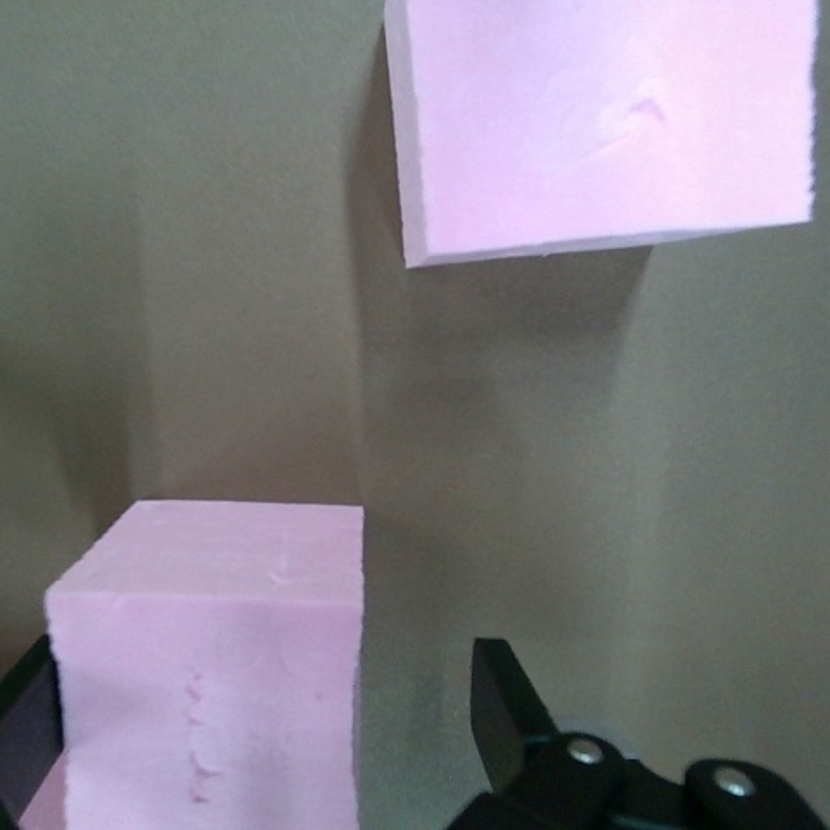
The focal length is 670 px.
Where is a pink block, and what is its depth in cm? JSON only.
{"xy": [204, 626], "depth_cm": 12.7}
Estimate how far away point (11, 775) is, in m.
0.119
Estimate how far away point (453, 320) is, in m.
0.172
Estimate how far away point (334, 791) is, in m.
0.132
